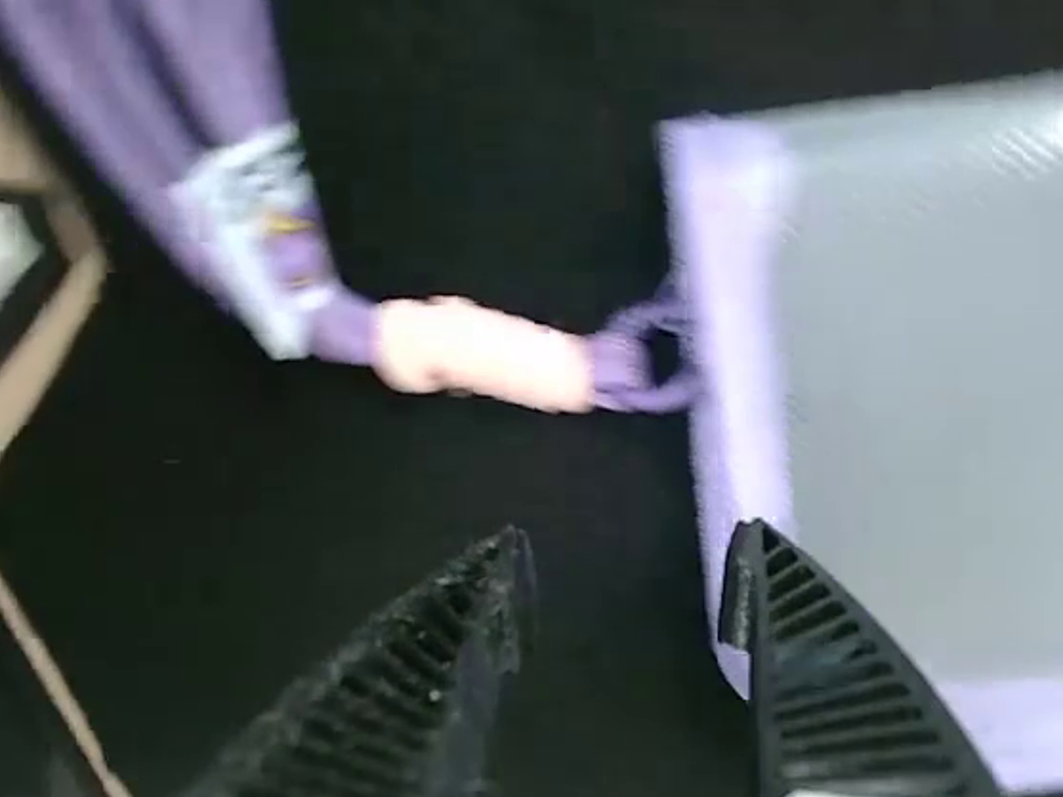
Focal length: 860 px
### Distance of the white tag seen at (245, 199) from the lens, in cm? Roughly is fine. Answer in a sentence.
Looking through the camera, the white tag seen at (245, 199) is about 16 cm away.

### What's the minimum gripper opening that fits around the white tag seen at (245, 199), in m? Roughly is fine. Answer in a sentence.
The estimated width of the white tag seen at (245, 199) is 0.02 m.

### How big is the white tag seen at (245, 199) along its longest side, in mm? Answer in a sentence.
The span of the white tag seen at (245, 199) along its longest direction is 36 mm.

